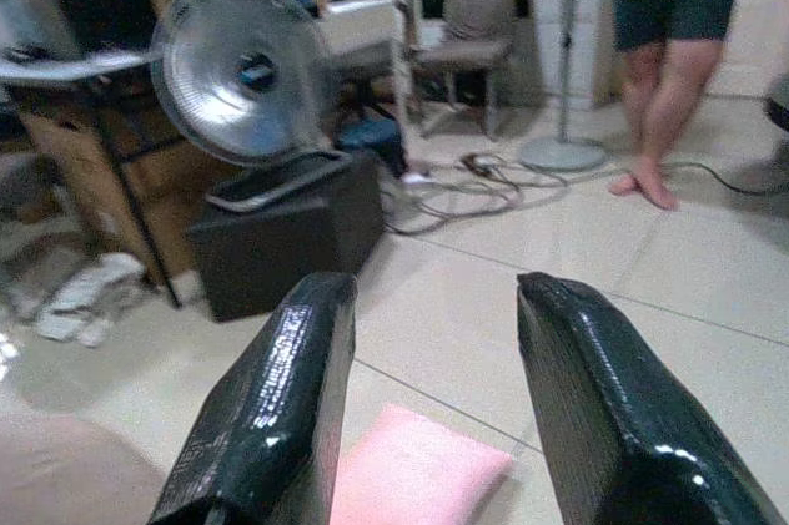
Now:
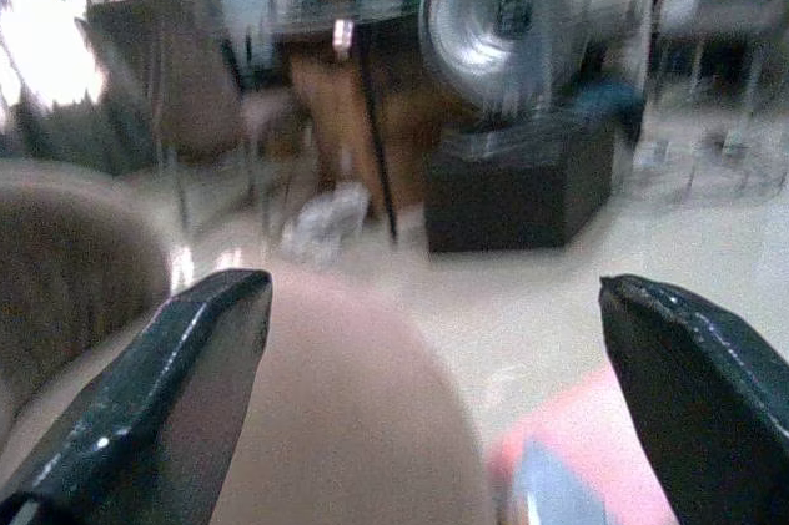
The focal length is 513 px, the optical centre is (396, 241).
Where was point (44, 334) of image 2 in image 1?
out of view
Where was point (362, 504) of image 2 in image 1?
out of view
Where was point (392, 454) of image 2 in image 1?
out of view
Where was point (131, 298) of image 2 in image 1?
out of view
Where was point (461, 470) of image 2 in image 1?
out of view
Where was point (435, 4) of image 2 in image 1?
[171, 65]
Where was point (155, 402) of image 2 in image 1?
on the gripper
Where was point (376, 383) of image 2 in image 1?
out of view
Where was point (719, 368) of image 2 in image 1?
on the gripper
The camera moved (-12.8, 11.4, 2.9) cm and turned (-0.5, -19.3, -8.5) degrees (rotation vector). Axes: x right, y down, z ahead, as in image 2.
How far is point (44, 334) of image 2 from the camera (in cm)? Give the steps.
Match in image 1: out of view, so can't triangulate
Depth ~ 65.9 cm
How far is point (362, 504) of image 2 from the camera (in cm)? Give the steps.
Match in image 1: out of view, so can't triangulate
Depth ~ 42.2 cm
